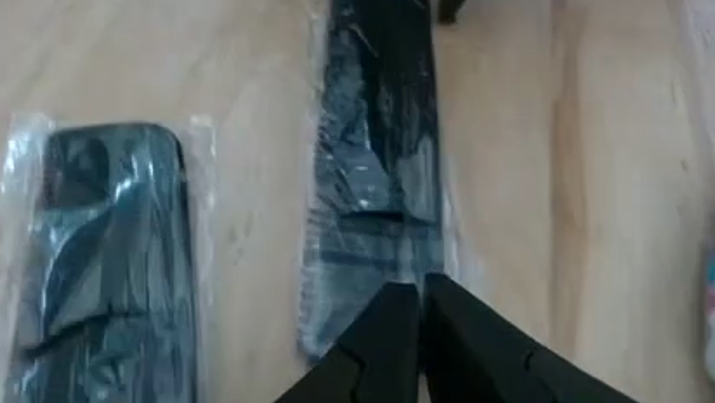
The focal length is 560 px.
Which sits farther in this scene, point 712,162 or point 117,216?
point 712,162

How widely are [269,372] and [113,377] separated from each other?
28 millimetres

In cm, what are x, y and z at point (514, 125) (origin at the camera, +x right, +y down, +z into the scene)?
(4.1, -2.0, 14.8)

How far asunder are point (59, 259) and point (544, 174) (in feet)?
0.363

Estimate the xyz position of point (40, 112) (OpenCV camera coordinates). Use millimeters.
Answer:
(-67, -19, 117)

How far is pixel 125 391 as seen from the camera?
0.309ft

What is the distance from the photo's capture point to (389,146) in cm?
12.9

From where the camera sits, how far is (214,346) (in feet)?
0.348

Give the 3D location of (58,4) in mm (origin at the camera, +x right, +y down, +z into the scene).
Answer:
(-71, -47, 131)

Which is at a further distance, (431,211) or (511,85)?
(511,85)

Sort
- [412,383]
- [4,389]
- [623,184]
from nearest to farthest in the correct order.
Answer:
[412,383] → [4,389] → [623,184]

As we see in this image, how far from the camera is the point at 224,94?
0.430 feet

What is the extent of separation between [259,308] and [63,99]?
0.062 metres

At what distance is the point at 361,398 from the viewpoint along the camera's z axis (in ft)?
0.203

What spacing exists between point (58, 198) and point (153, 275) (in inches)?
0.97

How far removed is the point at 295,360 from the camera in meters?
0.110

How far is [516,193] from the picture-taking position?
0.451 ft

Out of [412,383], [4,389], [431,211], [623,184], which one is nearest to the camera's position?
[412,383]

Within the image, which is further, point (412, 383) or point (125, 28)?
point (125, 28)

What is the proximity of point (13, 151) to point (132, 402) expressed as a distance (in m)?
0.057

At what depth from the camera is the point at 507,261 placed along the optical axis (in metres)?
0.129

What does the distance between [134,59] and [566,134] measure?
11.1 cm

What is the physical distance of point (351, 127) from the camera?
0.130 metres
